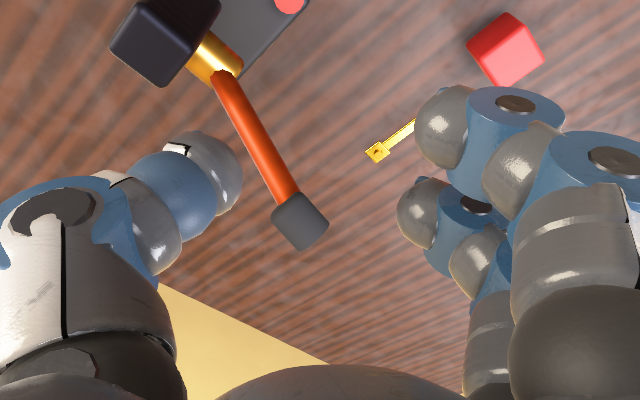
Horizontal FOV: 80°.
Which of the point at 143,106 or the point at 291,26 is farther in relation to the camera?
the point at 143,106

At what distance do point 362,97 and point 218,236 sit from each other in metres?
0.316

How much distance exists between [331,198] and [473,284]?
18.14 inches

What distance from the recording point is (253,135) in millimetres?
257

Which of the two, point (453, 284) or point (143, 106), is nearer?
point (143, 106)

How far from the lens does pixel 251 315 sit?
2.478 ft

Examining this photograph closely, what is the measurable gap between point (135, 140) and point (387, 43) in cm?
33.1

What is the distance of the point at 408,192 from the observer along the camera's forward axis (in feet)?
0.384

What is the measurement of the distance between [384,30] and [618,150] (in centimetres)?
37.5

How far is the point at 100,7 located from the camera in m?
0.385

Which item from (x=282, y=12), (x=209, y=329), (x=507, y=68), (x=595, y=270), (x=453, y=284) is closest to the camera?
(x=595, y=270)

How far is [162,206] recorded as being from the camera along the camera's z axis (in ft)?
0.280

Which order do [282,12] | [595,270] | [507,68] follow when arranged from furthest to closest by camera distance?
[507,68] → [282,12] → [595,270]

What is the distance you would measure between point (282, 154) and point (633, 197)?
0.459 m

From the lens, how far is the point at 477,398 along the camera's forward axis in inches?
2.86

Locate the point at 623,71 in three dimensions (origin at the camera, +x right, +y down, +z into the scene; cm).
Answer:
(34.9, -14.8, 44.0)

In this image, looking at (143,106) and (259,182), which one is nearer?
(143,106)

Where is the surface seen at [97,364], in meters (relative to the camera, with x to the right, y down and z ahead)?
(-0.031, 0.023, 0.053)

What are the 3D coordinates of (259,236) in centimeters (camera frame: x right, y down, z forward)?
(-9.6, 5.8, 60.8)

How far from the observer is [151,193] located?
0.085 m

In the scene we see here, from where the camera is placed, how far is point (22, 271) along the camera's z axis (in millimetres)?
64

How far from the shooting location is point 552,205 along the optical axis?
0.065 metres

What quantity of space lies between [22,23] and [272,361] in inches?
32.60
